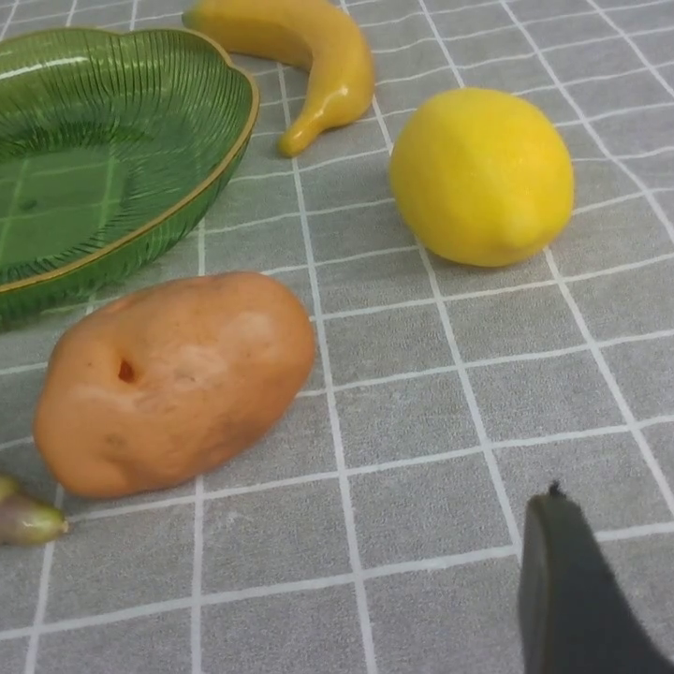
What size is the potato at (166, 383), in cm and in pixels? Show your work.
Actual size ~ 9.1 cm
Edges: (35, 444), (307, 318)
Size in the image = sqrt((307 - 35)**2 + (444 - 318)**2) = 300 px
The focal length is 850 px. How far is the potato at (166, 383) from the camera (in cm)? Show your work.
Depth = focal length * actual size / size in the image = 850 * 9.1 / 300 = 25.8 cm
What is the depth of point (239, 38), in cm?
51.9
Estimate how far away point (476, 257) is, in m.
0.324
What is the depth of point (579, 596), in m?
0.086
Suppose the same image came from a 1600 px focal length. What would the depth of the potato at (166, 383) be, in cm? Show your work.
Depth = focal length * actual size / size in the image = 1600 * 9.1 / 300 = 48.5 cm
